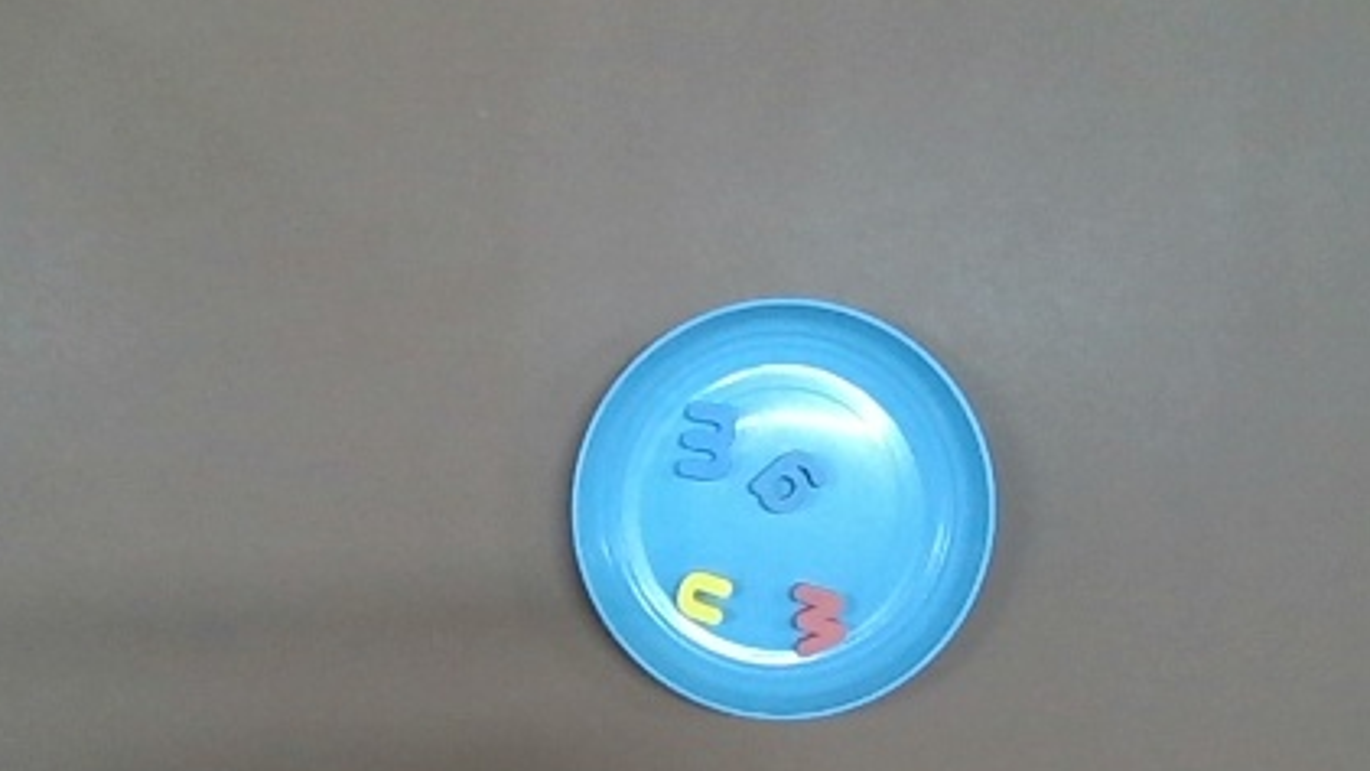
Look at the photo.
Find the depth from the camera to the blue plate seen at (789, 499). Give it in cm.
60.4 cm.
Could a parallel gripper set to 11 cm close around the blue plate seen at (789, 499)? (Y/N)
N.
